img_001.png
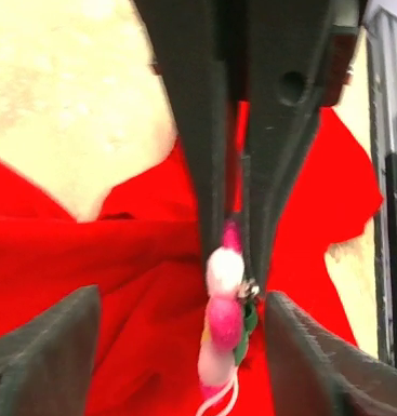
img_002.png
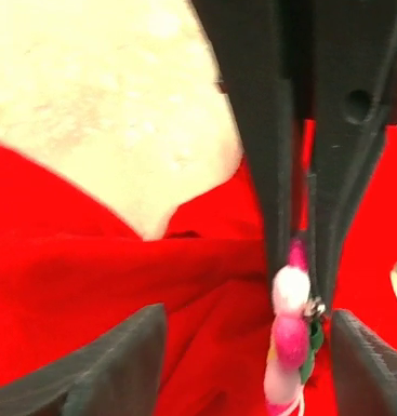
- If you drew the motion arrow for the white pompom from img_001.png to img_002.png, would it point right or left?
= right
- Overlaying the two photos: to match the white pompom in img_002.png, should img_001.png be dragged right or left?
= right
